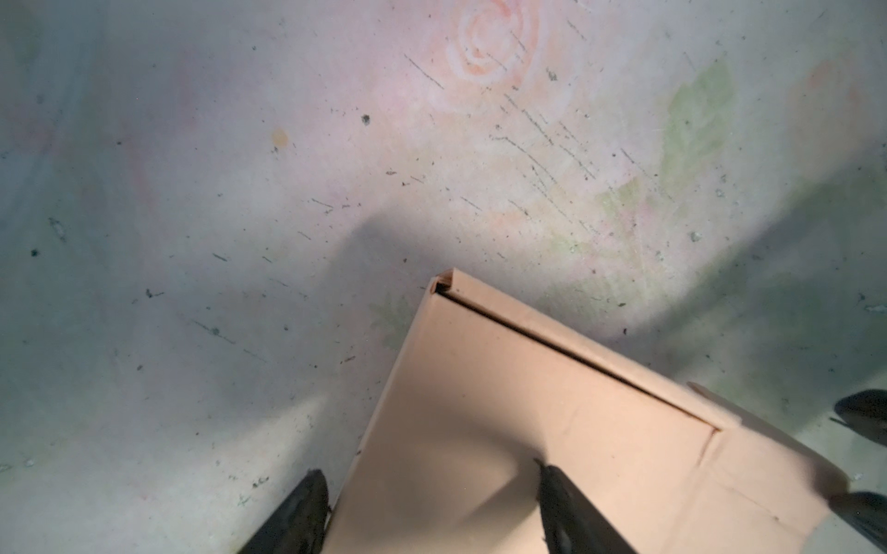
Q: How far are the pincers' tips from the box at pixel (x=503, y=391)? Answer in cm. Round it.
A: 3 centimetres
